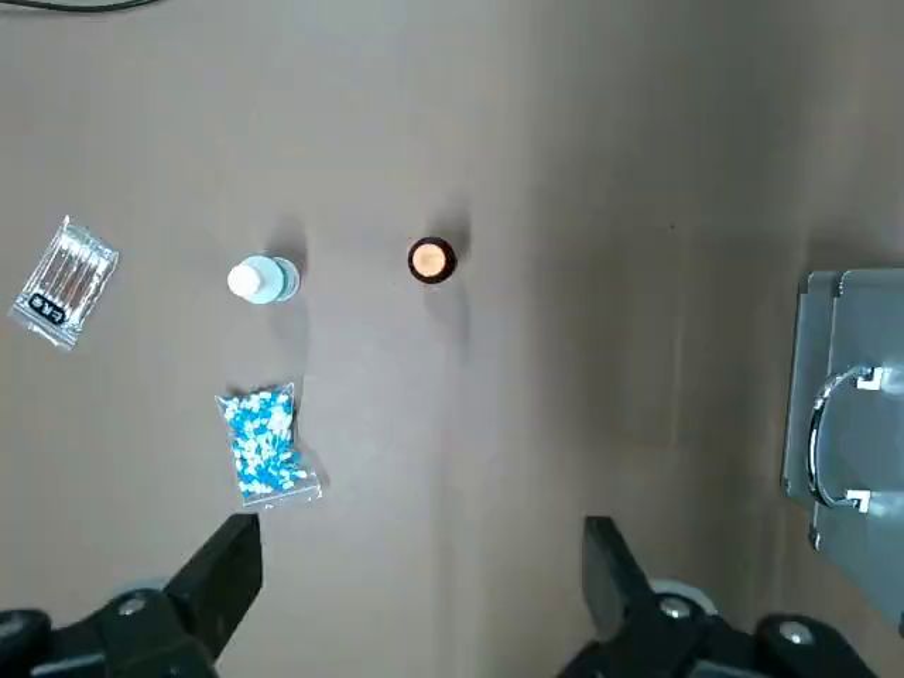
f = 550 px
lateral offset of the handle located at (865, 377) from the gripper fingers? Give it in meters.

Right: 0.316 metres

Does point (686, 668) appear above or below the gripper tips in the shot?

Below

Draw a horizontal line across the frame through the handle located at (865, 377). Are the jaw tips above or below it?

Below

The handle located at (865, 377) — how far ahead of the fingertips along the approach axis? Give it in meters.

0.264 metres

